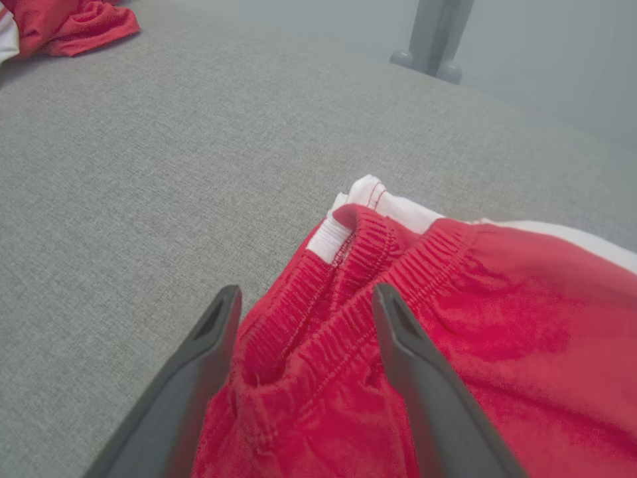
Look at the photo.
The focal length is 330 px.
Prompt: Is the spot at pixel (220, 248) at a shallower depth than the spot at pixel (403, 188)?
Response: Yes.

Prompt: Work out how far the spot at pixel (618, 64) is from the camera's viewpoint. Report lengths in metres. Leave out the unit.
Response: 0.397

Prompt: How far is the spot at pixel (13, 267) from where the picture was taken? Report lengths in metres. Leave out the unit.
Response: 0.153

Prompt: How far does the spot at pixel (621, 23) lie from the point of view of this shot? Report lengths in metres. Leave out the unit.
Response: 0.368

Prompt: Camera-to-spot at pixel (175, 220) range? Report lengths in metres. Leave out the unit.
Response: 0.170

Prompt: Find the depth of the spot at pixel (139, 72). Report lengths in metres. Leave out the unit.
Response: 0.251

